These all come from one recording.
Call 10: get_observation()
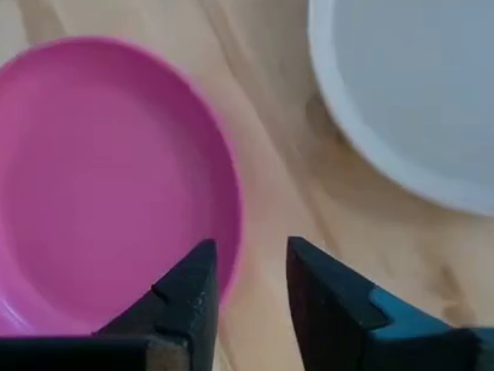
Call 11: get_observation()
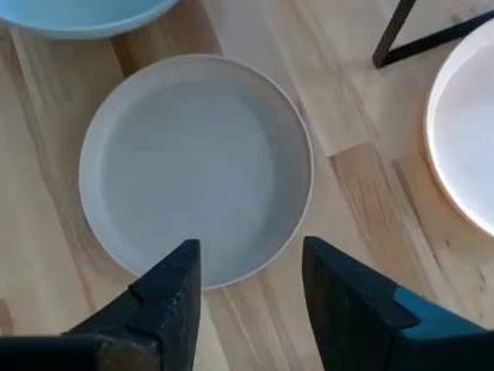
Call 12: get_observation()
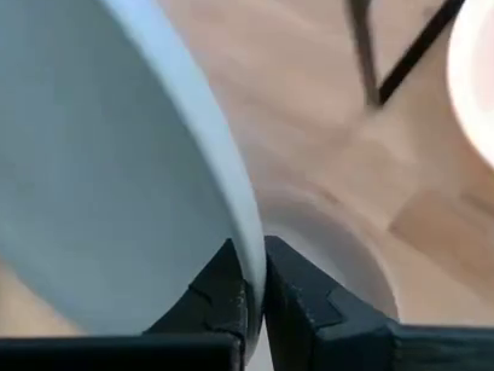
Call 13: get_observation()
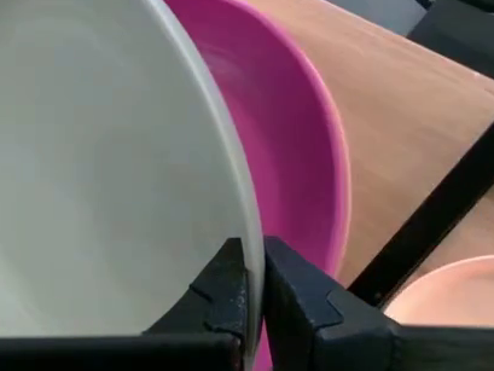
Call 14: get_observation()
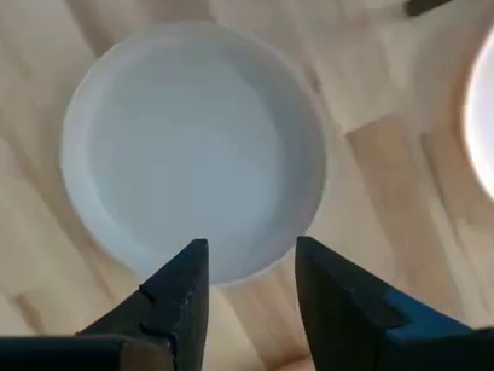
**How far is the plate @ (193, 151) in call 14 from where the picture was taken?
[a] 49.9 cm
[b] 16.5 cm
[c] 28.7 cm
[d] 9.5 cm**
[c] 28.7 cm

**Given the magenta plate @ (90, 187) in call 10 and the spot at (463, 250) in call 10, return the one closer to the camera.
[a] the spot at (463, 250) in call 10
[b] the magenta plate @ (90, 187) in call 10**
[a] the spot at (463, 250) in call 10

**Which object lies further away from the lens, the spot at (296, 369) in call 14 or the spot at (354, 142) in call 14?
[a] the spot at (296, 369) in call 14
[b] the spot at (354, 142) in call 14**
[a] the spot at (296, 369) in call 14

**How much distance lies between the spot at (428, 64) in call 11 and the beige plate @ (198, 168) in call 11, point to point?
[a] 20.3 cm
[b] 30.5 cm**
[a] 20.3 cm

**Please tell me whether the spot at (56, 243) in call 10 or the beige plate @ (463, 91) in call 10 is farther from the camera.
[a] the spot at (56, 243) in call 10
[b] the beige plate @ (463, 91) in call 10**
[a] the spot at (56, 243) in call 10

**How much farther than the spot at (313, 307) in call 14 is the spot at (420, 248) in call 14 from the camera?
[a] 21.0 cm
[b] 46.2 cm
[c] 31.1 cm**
[a] 21.0 cm

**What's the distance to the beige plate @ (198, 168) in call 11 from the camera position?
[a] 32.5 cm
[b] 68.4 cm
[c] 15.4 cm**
[a] 32.5 cm

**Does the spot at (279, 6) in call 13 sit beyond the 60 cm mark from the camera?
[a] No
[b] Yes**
[a] No

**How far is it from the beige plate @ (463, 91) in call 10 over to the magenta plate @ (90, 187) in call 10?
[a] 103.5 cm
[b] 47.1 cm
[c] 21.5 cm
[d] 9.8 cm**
[c] 21.5 cm

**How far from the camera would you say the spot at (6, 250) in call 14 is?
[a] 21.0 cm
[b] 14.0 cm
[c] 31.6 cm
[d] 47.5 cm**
[c] 31.6 cm

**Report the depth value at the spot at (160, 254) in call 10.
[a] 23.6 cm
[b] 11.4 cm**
[a] 23.6 cm

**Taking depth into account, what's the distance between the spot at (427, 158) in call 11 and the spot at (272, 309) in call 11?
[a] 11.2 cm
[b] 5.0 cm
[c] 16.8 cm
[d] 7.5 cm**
[c] 16.8 cm

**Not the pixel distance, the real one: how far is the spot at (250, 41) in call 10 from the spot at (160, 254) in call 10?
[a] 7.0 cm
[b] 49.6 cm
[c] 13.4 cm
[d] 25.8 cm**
[c] 13.4 cm

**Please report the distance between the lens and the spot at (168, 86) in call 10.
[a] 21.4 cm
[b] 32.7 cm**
[a] 21.4 cm

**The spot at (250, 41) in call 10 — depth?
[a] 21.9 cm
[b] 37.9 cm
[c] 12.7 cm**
[a] 21.9 cm

